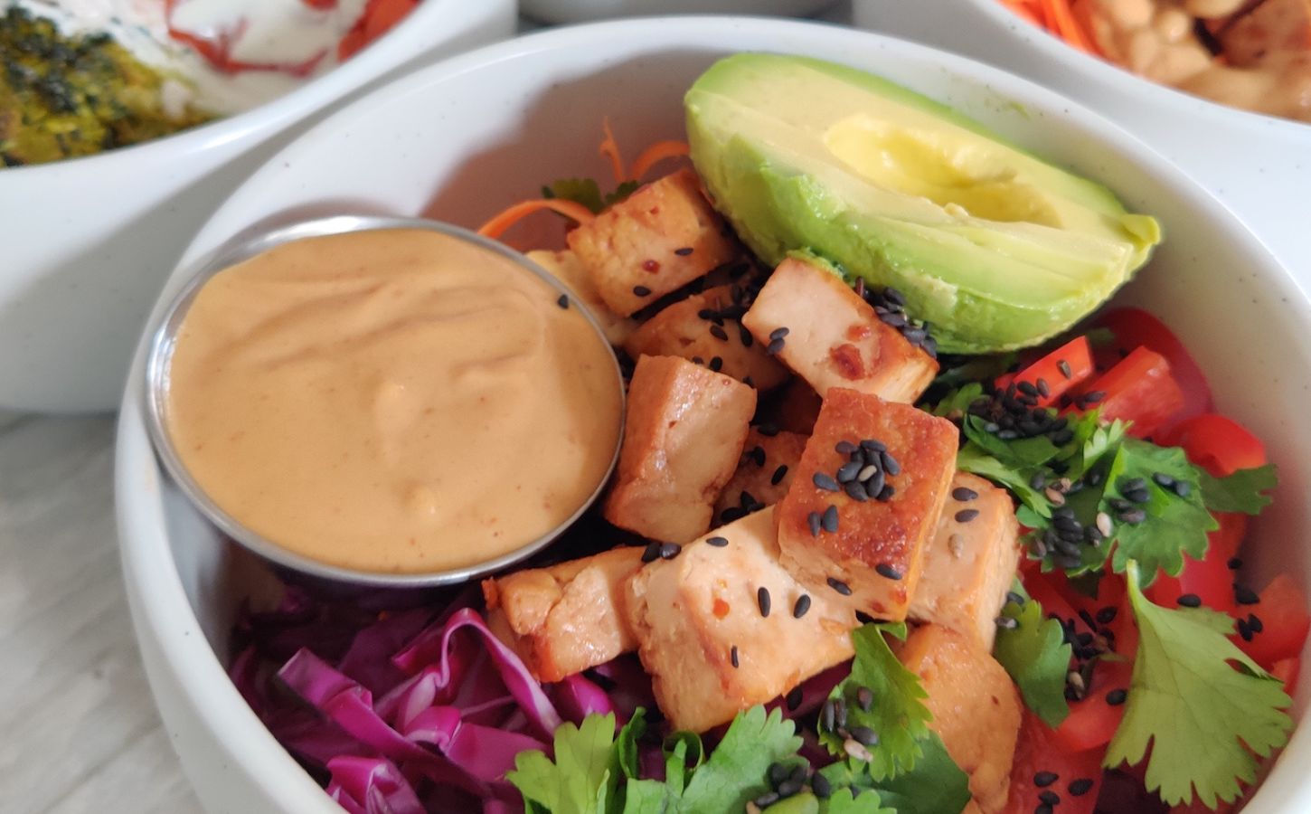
What's the distance from my viewpoint to the cubed tofu at pixel <729, 626>, in inches? -> 8.8 inches
What's the distance from my viewpoint to the creamy peanut sauce at pixel <393, 399>, in inches? -> 9.5 inches
What's the distance from my viewpoint to the avocado half at pixel <909, 200>, in inches? -> 9.8 inches
What's the distance from my viewpoint to the spot at pixel <1098, 557>, in inches? -> 9.3 inches
What's the distance from my viewpoint to the spot at pixel <1229, 89>, in inches? -> 11.3 inches
What's the distance from my viewpoint to the spot at pixel <870, 676>, in inches? -> 8.8 inches
